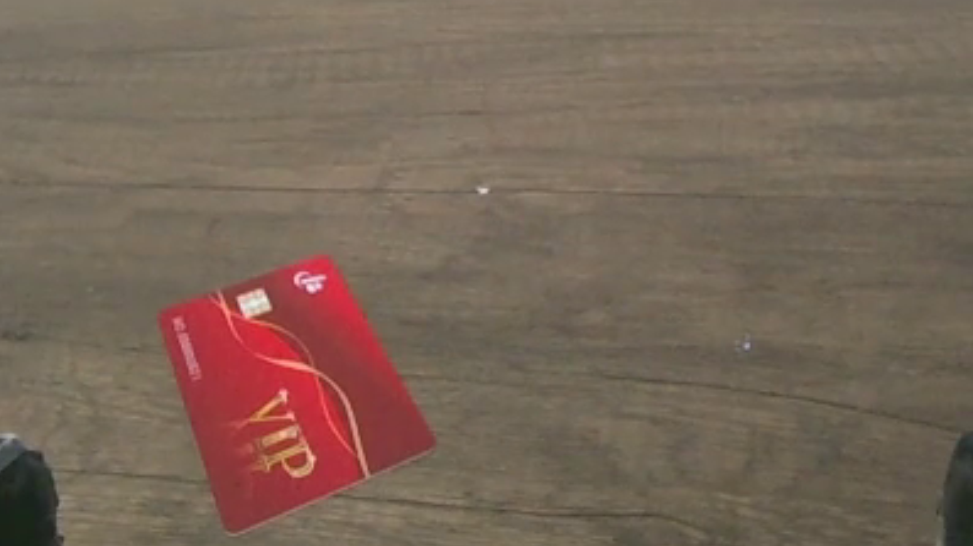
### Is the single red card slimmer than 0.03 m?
No.

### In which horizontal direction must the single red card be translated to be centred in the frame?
right

